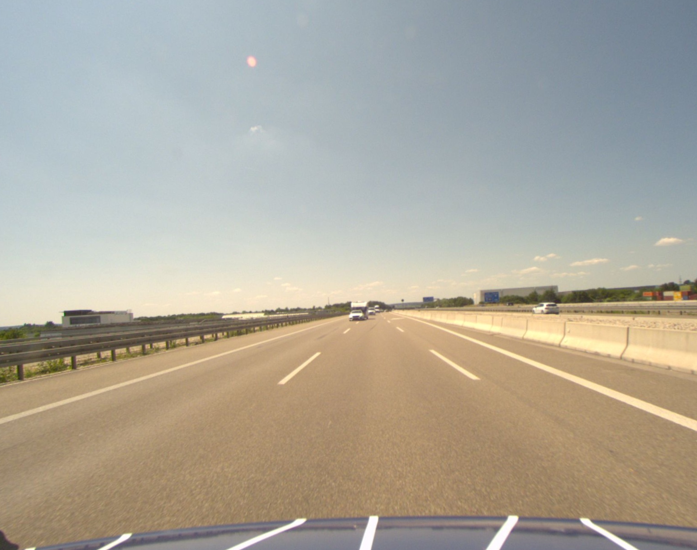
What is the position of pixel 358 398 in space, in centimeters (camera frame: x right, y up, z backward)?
(21, -229, -745)

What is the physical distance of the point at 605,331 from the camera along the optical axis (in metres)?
11.0

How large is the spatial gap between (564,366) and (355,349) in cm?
800

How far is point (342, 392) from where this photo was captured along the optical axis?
8.06m

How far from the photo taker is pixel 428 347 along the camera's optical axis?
16.0 metres

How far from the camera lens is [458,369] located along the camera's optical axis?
34.1ft

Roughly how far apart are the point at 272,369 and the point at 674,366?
9721mm

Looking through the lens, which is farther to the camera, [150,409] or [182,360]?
[182,360]

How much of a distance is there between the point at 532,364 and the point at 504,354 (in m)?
2.21

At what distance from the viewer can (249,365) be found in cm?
1301

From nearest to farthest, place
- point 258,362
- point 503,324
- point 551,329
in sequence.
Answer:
1. point 258,362
2. point 551,329
3. point 503,324

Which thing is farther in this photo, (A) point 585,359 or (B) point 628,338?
(A) point 585,359

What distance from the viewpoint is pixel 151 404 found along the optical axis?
782 cm

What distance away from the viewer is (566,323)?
15.0 m

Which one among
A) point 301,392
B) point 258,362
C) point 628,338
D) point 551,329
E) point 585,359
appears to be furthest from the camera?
point 551,329

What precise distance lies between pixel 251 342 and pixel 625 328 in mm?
17288

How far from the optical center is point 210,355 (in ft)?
53.5

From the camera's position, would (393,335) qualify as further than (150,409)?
Yes

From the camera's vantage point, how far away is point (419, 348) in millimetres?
15764

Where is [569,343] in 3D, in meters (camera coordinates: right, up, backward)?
(7.30, -2.23, -12.90)

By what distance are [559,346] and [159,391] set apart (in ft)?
39.7

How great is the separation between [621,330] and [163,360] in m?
15.3

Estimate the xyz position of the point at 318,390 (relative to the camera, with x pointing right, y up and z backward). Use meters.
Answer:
(-0.58, -2.40, -8.44)
